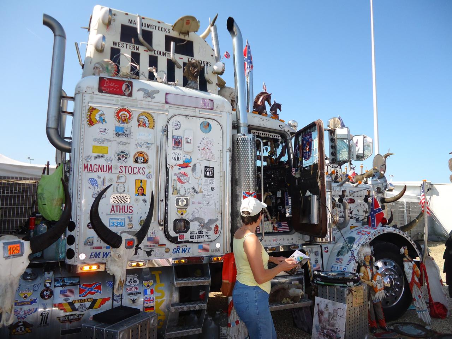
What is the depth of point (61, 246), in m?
3.902
